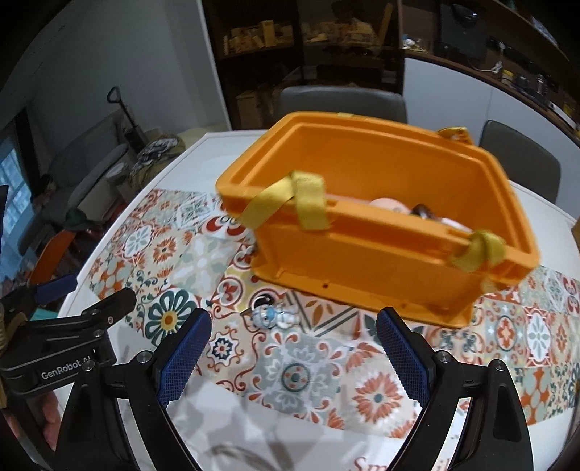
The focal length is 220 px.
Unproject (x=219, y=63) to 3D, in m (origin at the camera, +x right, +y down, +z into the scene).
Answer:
(-0.358, -0.905, 0.763)

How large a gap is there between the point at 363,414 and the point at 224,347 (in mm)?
172

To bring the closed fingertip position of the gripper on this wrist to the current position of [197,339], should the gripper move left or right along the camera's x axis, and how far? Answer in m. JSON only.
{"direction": "left", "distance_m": 0.046}

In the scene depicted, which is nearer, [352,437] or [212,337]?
[352,437]

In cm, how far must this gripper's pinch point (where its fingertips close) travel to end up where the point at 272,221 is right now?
8.0

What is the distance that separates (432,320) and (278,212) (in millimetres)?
205

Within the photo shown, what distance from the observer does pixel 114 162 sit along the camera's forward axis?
1305mm

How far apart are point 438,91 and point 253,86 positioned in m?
0.945

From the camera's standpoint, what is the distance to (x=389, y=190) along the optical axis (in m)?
0.303

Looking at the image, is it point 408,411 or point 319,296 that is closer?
point 408,411

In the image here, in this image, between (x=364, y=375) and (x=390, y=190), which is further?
(x=390, y=190)

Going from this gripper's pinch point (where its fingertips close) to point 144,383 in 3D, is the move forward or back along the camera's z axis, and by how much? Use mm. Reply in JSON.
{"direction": "back", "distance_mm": 75}

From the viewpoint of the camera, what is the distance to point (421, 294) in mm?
205

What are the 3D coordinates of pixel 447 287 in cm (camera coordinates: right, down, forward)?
(14.7, 3.6, 17.5)

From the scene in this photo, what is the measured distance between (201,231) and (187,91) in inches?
60.12

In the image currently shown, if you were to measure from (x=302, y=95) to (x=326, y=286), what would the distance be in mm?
545

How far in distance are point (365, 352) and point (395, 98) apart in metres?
0.599

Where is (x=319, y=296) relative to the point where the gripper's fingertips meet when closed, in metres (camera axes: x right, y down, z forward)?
(0.030, 0.020, 0.134)

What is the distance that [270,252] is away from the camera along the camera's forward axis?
23.3 centimetres

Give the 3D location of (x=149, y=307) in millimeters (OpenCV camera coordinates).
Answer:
(-215, 86, 276)

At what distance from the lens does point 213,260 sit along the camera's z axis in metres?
0.316

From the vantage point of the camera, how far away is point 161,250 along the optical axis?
341 millimetres

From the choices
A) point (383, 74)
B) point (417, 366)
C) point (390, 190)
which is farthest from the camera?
point (383, 74)

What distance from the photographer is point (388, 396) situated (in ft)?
0.597

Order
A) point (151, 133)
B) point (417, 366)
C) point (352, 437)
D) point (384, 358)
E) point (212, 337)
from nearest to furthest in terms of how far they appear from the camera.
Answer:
point (417, 366), point (352, 437), point (384, 358), point (212, 337), point (151, 133)

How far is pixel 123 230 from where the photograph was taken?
0.395 metres

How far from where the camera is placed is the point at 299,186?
148 mm
